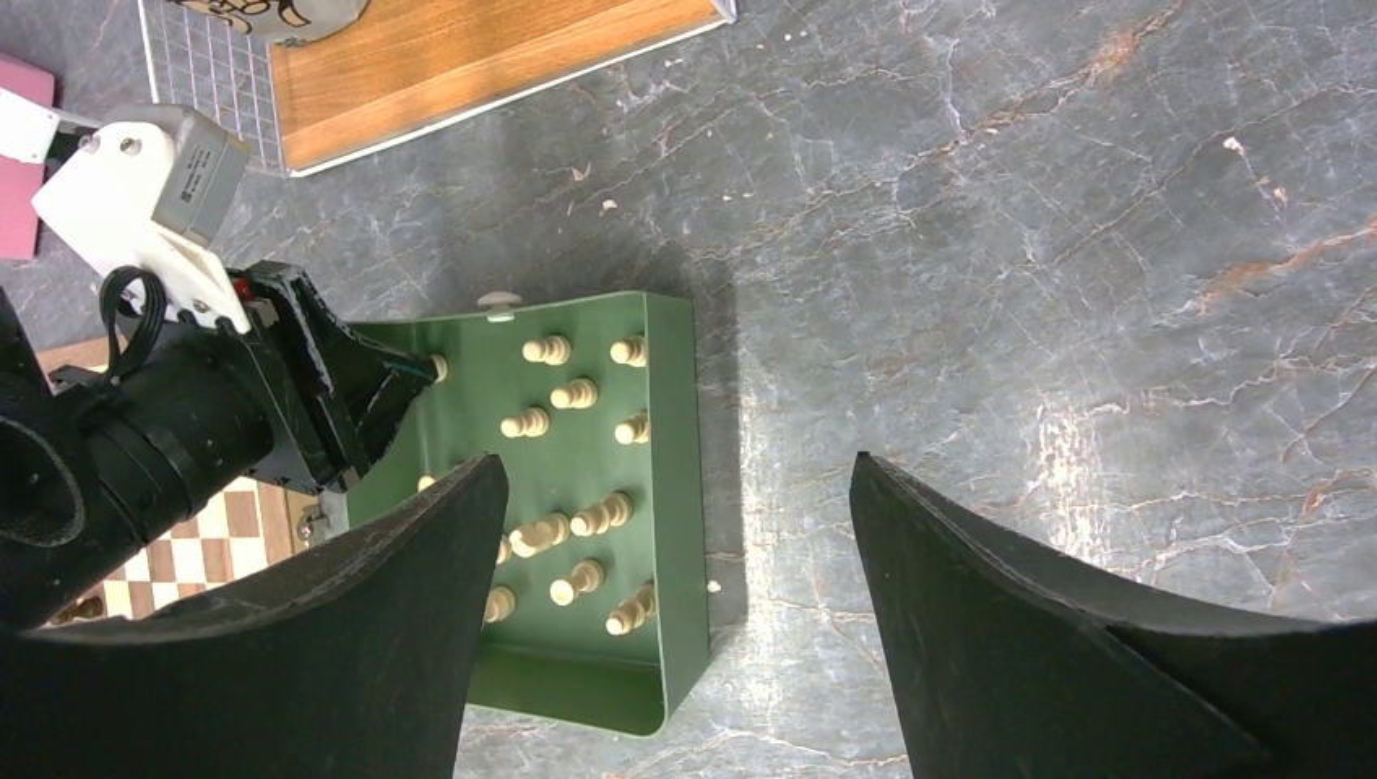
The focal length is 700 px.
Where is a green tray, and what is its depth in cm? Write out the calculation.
Pixel: (561, 672)
Edges: (514, 313), (534, 714)
Size in the image = sqrt((534 - 514)**2 + (714 - 313)**2) = 401 px
Physical size ~ 20.7 cm
Depth = focal length * physical size / size in the image = 700 * 20.7 / 401 = 36.1 cm
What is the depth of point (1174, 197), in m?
0.272
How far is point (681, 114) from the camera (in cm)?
34.6
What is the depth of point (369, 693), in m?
0.085
